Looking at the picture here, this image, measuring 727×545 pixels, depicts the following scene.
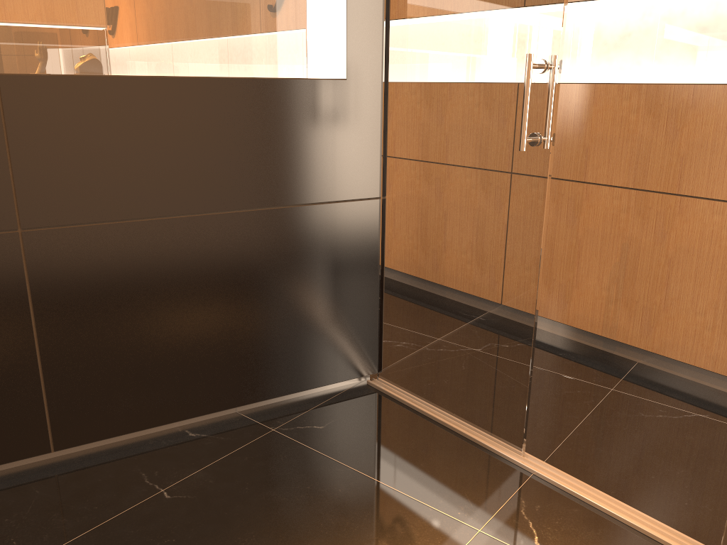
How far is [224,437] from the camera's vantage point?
265cm

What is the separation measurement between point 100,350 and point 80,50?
1095mm

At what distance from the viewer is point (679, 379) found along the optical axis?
10.6ft

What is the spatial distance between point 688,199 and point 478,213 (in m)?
1.25

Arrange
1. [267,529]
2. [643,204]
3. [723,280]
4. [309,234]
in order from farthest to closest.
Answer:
1. [643,204]
2. [723,280]
3. [309,234]
4. [267,529]

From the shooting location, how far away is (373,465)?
2467 mm

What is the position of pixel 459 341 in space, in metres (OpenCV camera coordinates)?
(0.41, 0.29, 2.65)

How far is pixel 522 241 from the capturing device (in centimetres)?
232

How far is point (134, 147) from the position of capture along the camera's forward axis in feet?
7.55

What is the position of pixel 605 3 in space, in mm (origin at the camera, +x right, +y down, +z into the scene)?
(1212, -1348, 3158)

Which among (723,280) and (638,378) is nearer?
(723,280)

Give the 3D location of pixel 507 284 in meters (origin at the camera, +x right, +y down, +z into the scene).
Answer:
(0.55, 0.05, 2.41)

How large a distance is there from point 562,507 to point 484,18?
5.80ft

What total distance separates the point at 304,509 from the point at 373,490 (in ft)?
0.88

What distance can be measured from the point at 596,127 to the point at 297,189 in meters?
1.69

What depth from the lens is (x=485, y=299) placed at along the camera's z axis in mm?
2504

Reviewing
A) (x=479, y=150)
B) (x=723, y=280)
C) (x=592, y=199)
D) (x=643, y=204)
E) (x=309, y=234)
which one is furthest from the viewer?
(x=592, y=199)

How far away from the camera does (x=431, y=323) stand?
109 inches

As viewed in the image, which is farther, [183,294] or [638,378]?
[638,378]

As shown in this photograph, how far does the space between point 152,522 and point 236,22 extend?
182cm

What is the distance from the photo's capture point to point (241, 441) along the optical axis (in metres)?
2.62

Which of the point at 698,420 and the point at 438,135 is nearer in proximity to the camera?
the point at 438,135

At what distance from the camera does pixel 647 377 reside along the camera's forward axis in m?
3.24
